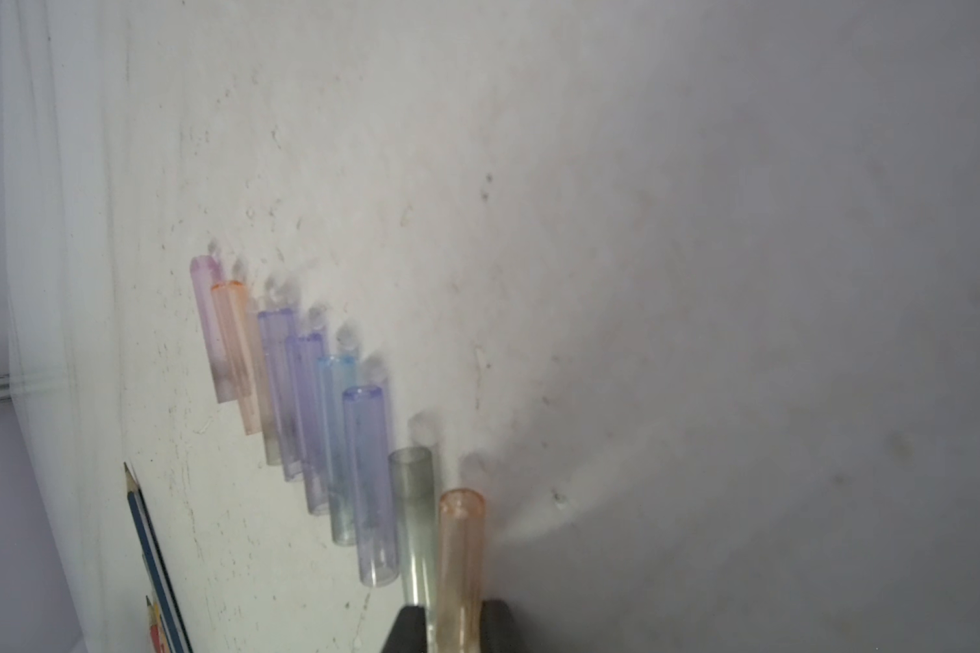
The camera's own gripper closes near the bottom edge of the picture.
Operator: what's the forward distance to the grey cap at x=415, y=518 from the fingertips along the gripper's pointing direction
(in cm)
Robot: 1.6 centimeters
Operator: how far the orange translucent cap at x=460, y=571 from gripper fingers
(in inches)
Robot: 0.5 inches
